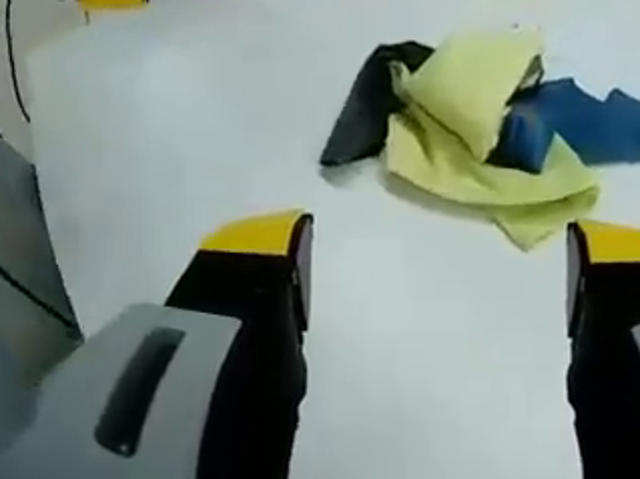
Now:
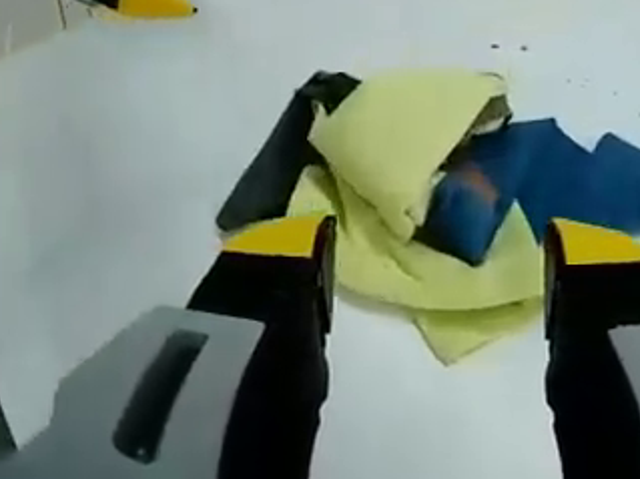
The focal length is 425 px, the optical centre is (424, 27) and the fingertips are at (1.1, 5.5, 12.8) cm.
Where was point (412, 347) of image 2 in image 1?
[493, 241]
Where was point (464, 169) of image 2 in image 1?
[521, 106]
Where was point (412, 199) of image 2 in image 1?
[488, 127]
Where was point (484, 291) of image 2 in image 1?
[546, 190]
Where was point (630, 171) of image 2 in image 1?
[634, 116]
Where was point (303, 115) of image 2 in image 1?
[380, 76]
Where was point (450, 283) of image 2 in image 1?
[518, 189]
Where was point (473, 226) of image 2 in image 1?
[532, 146]
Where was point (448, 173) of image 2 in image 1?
[512, 108]
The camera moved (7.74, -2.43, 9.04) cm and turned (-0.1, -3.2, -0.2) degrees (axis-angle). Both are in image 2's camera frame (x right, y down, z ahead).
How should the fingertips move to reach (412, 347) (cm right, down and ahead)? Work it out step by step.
In image 1: (493, 241)
Lens distortion: too large to triangulate
Depth ≈ 19.5 cm
Right of the camera ≈ -0.7 cm
Down from the camera ≈ 18.6 cm
From the fingertips = (right, down, depth) − fingertips = (-0.7, 18.6, 19.5) − (1.1, 5.5, 12.8) = (-1.8, 13.1, 6.7) cm
Would closing now pinch that exact spot? no
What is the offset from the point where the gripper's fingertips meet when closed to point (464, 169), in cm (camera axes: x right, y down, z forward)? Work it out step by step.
In image 1: (521, 106)
Lens distortion: small
Corrected for the turn = (521, 106) rotated by (0.1, 3.2, 0.2) degrees = (546, 107)
Shift in x = 546 − 464 = 82 px
Pixels from centre = 546 − 424 = 122 px
Depth = (focal length × move right − pixels from centre × move ahead) ÷ shift = (425 × 7.74 − 122 × 9.04) ÷ 82 = (3289.5 − 1102.88) ÷ 82 = 2186.62 ÷ 82 = 26.7 cm
Right of the camera ≈ 2.6 cm
Down from the camera ≈ 9.3 cm
From the fingertips = (right, down, depth) − fingertips = (2.6, 9.3, 26.7) − (1.1, 5.5, 12.8) = (1.5, 3.8, 13.9) cm
Would closing now pinch that exact spot? no
